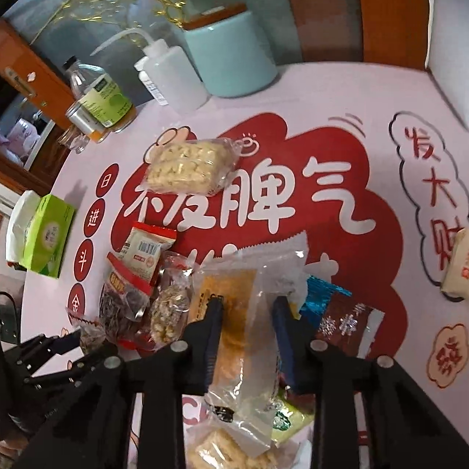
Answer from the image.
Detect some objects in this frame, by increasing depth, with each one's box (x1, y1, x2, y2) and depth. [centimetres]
1. green snack packet: [271, 397, 314, 445], 12.6 cm
2. brown snowflake snack packet: [316, 292, 384, 358], 13.7 cm
3. blue snack packet: [299, 276, 352, 329], 15.1 cm
4. red and clear snack bag: [150, 251, 194, 348], 17.2 cm
5. red and clear snack bag: [99, 253, 153, 349], 18.6 cm
6. brown snowflake snack packet: [119, 223, 177, 286], 20.7 cm
7. white squeeze bottle: [90, 28, 209, 114], 22.8 cm

